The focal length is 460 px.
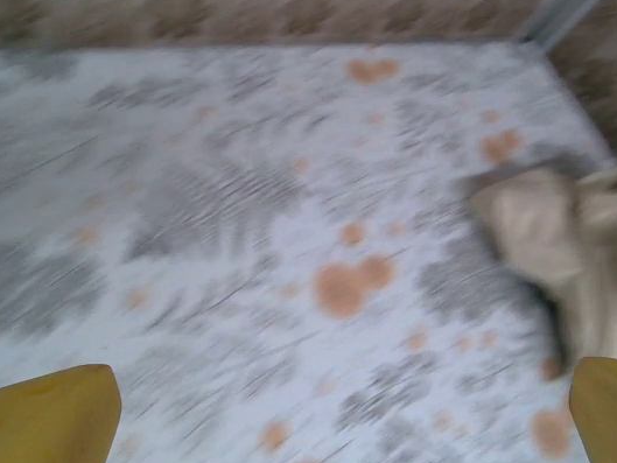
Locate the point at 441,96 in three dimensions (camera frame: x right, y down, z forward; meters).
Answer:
(0.161, -0.164, 0.536)

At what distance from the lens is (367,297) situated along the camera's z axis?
0.382m

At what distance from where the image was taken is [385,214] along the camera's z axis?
42.7 cm

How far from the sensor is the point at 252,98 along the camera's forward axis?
43.8cm

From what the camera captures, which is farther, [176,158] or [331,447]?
[176,158]

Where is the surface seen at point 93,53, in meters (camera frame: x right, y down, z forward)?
(-0.189, -0.157, 0.404)

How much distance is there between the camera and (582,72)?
661mm

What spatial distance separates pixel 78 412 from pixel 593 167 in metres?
0.656

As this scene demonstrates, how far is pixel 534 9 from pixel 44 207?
0.694 m

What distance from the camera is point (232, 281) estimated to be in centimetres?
35.2

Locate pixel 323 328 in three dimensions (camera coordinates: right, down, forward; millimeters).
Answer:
(12, 75, 357)

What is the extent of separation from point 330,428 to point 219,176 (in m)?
0.217

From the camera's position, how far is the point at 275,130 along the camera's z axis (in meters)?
0.430

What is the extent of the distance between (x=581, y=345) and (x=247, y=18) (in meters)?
0.446

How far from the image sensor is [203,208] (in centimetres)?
37.1

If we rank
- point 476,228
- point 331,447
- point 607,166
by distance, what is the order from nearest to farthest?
point 331,447, point 476,228, point 607,166

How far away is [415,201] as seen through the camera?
1.469ft

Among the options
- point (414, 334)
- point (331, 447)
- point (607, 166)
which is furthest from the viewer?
point (607, 166)

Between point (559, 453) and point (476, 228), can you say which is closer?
point (559, 453)

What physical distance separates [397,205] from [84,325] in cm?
28.0

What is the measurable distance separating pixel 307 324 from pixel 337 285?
44mm

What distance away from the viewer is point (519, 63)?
631 millimetres
